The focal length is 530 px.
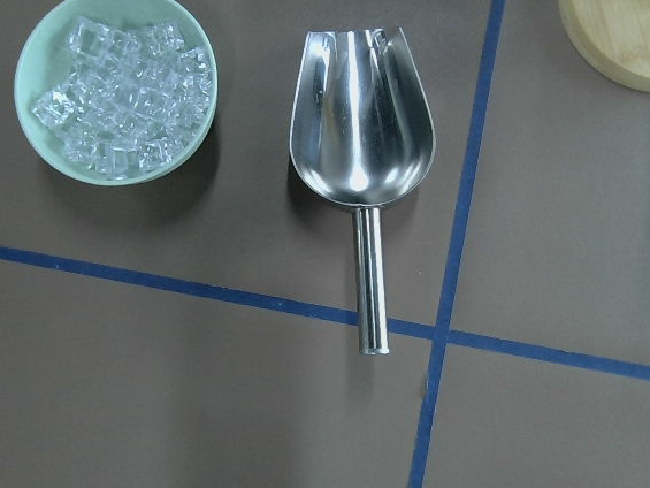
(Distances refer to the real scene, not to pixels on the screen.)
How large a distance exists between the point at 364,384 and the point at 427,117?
19.2cm

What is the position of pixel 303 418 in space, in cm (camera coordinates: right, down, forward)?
(-1.6, 12.5, 38.2)

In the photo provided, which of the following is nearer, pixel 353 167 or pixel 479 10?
pixel 353 167

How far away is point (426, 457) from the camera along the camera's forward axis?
1.243ft

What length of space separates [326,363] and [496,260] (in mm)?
144

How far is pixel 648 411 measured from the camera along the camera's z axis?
380 mm

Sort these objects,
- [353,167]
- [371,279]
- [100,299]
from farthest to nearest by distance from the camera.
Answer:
[100,299], [353,167], [371,279]

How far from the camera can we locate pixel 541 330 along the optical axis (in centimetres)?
38.5

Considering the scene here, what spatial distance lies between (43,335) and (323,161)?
0.799 ft

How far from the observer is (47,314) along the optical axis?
391 mm

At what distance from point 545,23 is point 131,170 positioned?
0.323 m

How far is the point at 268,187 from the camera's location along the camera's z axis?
0.396 meters

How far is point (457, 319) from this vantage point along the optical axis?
1.267ft

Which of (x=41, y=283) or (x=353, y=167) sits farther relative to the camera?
(x=41, y=283)

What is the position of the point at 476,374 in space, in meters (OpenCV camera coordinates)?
(0.109, 0.093, 0.383)

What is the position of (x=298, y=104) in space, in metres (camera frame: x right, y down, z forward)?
(-0.018, -0.097, 0.368)

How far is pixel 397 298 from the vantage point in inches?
15.28

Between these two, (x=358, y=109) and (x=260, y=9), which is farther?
(x=260, y=9)

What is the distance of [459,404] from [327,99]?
236 millimetres

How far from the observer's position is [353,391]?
38.3cm

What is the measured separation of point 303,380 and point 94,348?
0.155m

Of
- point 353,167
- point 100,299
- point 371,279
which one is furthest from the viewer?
point 100,299

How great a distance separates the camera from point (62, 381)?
0.387 meters
